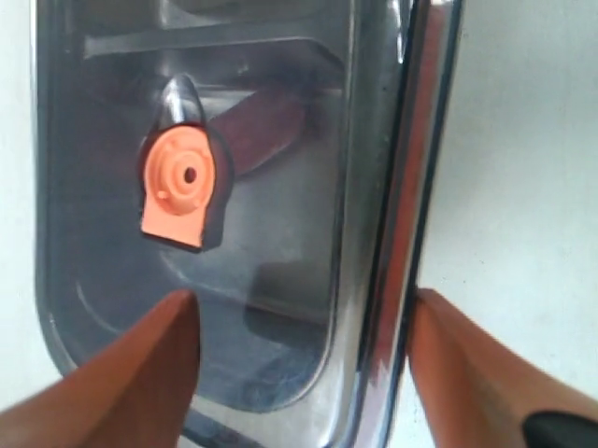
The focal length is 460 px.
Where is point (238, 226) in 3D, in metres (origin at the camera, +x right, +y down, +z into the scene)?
(-0.029, 0.011, 0.225)

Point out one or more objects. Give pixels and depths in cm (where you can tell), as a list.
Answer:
- lid (281, 246): 21.3 cm
- sausage (405, 196)

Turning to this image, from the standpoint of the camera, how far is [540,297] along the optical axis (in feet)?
0.545

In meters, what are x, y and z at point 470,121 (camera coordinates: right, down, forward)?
(0.064, -0.031, 0.173)

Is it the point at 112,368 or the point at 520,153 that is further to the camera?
the point at 520,153

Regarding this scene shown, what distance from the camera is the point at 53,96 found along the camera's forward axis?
7.56 inches

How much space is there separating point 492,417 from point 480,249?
0.361ft

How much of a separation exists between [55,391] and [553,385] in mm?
79

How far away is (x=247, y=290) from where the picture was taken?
0.224 m

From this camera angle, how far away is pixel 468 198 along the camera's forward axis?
17.6 cm

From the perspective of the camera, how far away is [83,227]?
20.1 cm

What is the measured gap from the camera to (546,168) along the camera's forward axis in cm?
16.2

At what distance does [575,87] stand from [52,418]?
0.562 ft

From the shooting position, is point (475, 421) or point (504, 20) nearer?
point (475, 421)

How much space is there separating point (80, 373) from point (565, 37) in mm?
171

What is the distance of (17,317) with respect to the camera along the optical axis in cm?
33.3

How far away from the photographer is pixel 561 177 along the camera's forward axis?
0.160 meters

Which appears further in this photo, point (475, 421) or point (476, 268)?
point (476, 268)
